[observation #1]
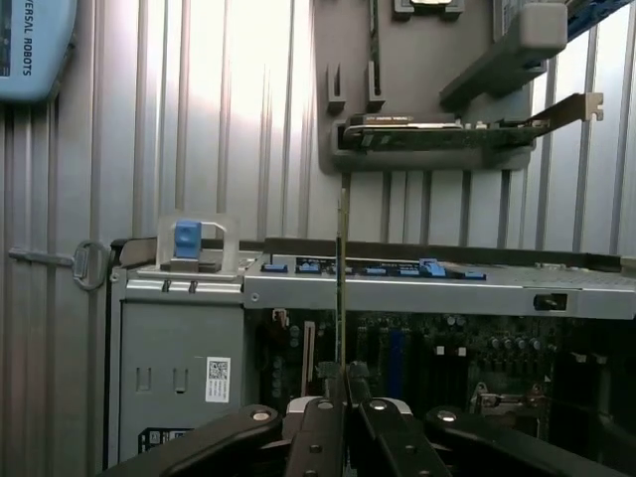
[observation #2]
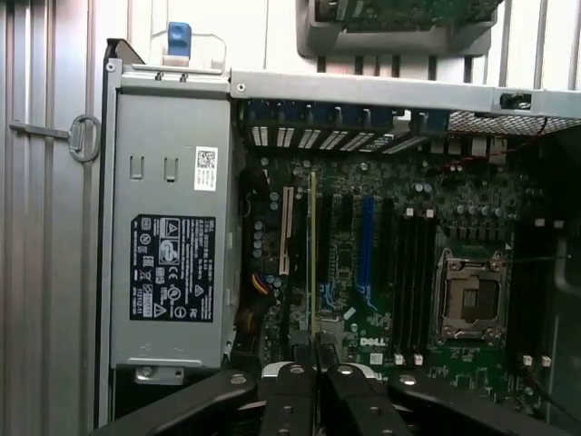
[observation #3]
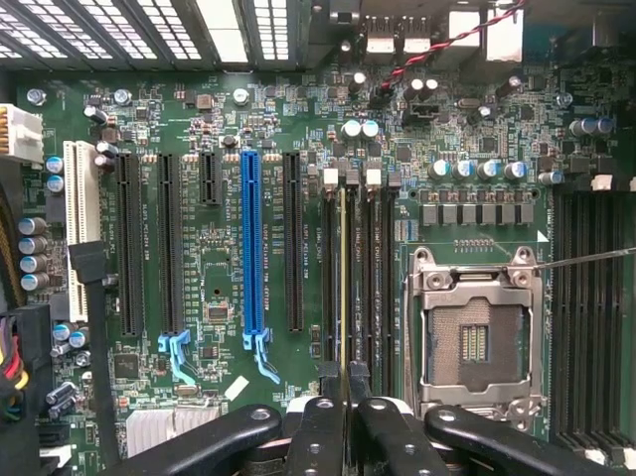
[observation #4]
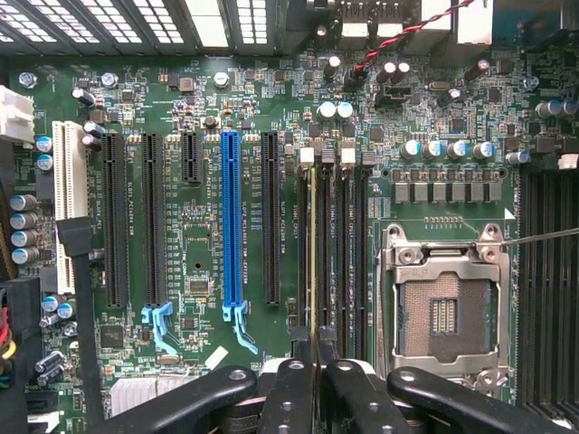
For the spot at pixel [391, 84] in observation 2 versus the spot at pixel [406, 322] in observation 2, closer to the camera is the spot at pixel [391, 84] in observation 2.
